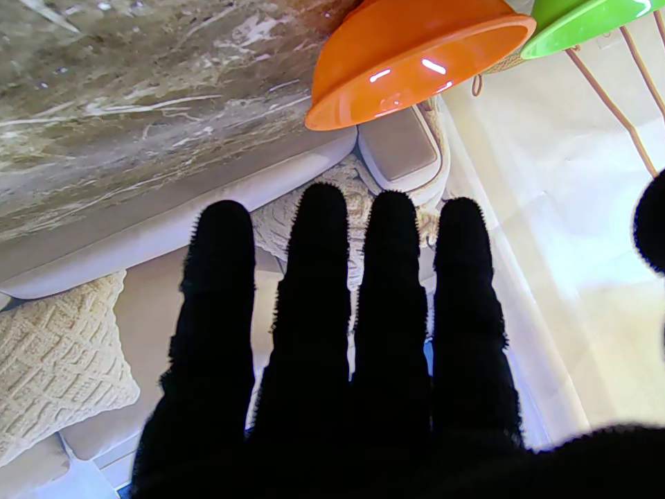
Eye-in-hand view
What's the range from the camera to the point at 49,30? 151 mm.
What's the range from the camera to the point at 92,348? 511 mm.
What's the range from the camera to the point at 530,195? 551 mm.
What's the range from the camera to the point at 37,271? 517 mm.
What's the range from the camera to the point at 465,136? 548 mm.
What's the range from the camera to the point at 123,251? 526 mm.
